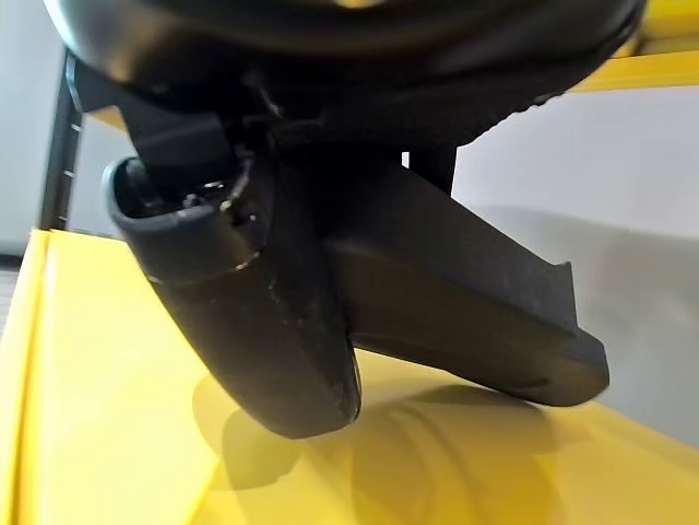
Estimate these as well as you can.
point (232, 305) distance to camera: 2.6in
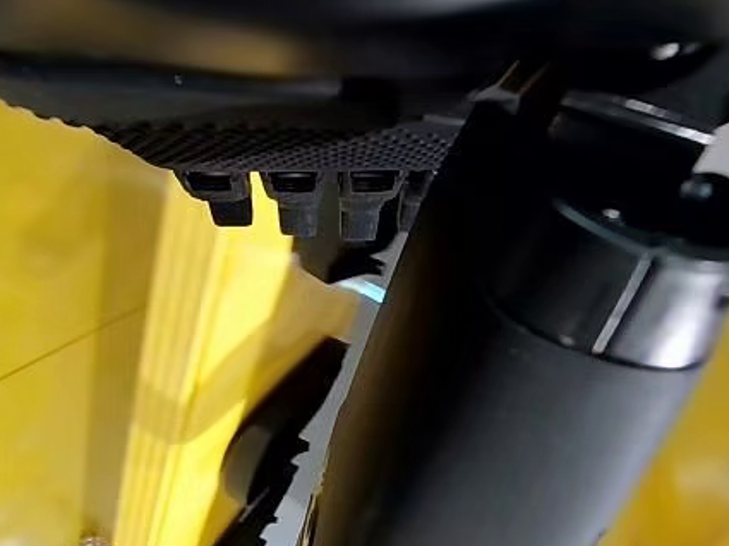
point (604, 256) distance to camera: 2.0in
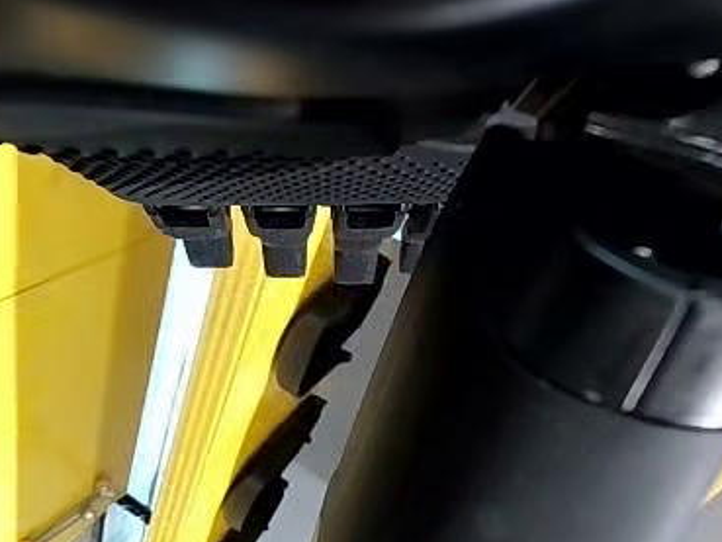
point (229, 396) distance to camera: 24.3in
